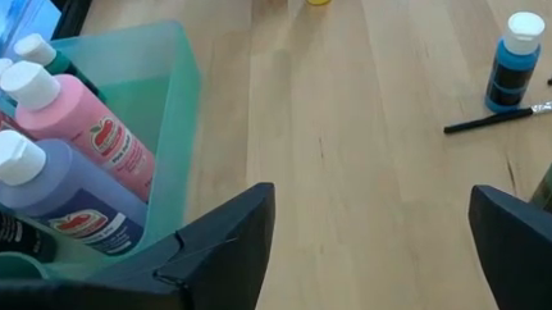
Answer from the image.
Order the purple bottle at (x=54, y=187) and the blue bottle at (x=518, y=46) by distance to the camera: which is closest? purple bottle
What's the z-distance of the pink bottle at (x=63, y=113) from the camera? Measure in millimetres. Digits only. 286
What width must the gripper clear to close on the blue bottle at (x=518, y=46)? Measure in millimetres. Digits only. 31
